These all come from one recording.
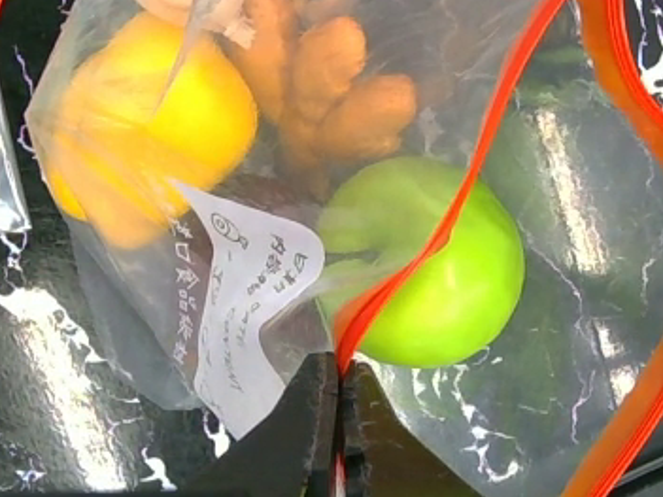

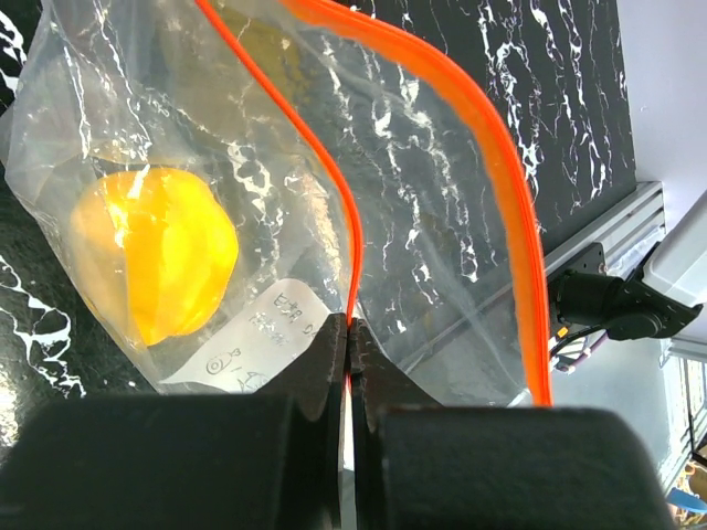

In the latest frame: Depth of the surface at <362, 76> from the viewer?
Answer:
35.5 cm
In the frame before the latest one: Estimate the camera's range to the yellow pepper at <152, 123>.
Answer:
27.3 cm
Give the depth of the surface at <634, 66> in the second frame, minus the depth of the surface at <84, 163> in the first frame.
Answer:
33.0 cm
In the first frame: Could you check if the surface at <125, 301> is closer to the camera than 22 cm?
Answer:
no
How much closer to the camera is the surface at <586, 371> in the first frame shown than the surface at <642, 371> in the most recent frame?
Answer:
29.8 cm
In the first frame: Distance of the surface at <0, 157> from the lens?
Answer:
33.9 cm
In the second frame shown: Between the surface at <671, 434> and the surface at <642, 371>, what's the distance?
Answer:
20.4 cm
